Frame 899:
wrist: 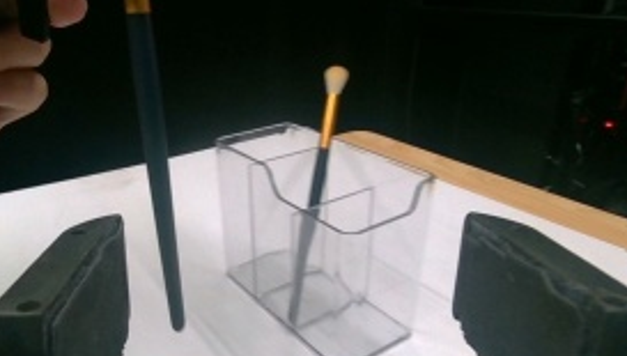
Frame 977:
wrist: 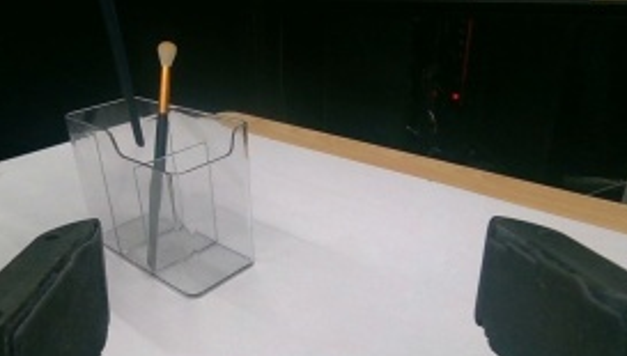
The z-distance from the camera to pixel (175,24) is one hundred thirty-five centimetres.
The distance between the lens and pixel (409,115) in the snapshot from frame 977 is one hundred seventy-seven centimetres.
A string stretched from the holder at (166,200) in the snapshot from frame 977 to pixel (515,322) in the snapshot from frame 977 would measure twenty-three centimetres.
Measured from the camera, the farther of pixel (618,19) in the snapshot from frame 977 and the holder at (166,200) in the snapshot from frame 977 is pixel (618,19) in the snapshot from frame 977.
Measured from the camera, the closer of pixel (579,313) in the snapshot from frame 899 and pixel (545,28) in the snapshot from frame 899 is pixel (579,313) in the snapshot from frame 899.
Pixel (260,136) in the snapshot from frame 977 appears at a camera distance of sixty-six centimetres.
